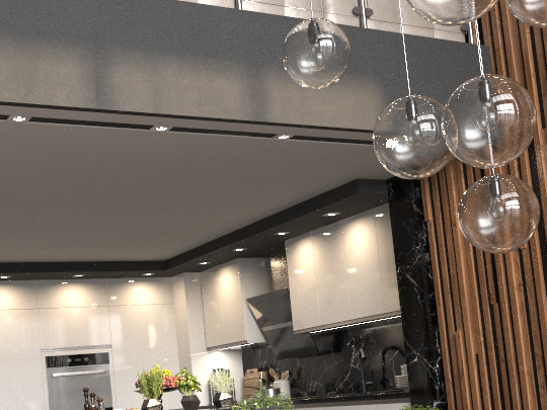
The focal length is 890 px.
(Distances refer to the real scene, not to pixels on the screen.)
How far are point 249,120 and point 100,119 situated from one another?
2.53ft

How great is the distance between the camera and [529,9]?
101 inches

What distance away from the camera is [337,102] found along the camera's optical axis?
4984mm

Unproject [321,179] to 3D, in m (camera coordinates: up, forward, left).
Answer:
(0.17, 6.13, -0.33)

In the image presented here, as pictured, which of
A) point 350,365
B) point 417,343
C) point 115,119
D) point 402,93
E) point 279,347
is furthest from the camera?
point 279,347

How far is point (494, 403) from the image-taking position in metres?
5.53

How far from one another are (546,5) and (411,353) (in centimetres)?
384

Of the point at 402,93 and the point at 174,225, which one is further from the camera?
the point at 174,225

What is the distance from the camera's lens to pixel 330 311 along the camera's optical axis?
722 cm

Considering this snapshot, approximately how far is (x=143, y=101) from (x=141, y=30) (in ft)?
1.18

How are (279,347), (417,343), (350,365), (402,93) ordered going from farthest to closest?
(279,347) > (350,365) > (417,343) > (402,93)

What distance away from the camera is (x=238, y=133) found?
488 centimetres

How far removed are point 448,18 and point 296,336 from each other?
6258 mm

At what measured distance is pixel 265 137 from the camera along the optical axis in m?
5.01

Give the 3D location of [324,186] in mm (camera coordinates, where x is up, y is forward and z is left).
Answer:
(123, 6360, -361)

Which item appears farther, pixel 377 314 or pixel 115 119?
pixel 377 314

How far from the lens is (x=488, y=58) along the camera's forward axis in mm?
5676

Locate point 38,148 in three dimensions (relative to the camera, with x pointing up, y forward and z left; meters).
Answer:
(0.30, 4.74, 1.25)

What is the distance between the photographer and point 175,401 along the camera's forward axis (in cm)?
914

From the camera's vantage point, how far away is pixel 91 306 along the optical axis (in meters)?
8.91

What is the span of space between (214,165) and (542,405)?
2.43m

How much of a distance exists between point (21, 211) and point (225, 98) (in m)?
2.22
